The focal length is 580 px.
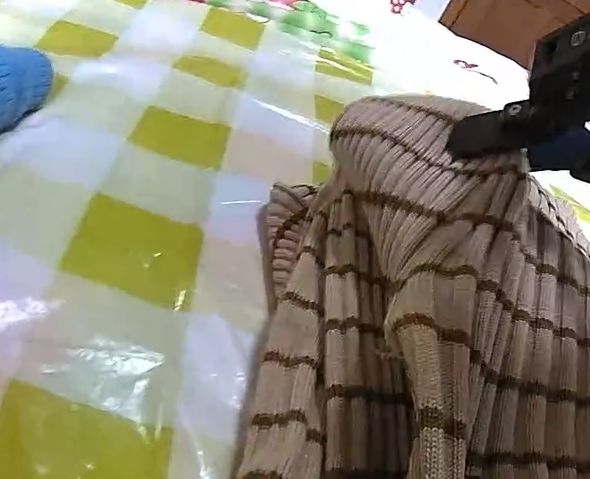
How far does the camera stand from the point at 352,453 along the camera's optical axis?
0.145 meters

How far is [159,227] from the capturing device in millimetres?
250

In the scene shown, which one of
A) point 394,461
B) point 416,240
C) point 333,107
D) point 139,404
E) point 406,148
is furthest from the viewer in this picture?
point 333,107

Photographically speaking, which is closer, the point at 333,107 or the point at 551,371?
the point at 551,371

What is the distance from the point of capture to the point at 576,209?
47.3 cm

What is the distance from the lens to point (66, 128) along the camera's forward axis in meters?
0.287

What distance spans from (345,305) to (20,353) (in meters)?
0.107

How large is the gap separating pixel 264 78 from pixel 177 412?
0.327 m

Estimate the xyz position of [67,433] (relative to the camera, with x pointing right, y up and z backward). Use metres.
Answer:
(-0.068, -0.051, -0.151)

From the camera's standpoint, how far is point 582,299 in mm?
171

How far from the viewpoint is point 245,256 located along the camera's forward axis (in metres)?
0.256

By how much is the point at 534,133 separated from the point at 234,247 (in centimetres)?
13.5

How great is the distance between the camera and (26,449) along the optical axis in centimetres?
14.1

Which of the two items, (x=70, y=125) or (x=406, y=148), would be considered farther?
(x=70, y=125)

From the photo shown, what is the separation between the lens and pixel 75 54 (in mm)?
374

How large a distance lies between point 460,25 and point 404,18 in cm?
187.9

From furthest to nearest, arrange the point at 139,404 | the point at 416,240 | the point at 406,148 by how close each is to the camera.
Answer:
1. the point at 406,148
2. the point at 416,240
3. the point at 139,404

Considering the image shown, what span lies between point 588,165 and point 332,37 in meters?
0.402

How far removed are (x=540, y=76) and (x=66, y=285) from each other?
175mm

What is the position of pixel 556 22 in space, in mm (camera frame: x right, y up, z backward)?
(1272, 1192, -2658)

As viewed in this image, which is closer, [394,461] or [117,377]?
[394,461]

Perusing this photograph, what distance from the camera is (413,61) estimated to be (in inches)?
23.38

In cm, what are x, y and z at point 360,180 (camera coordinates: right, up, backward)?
(2.5, 2.3, -22.3)
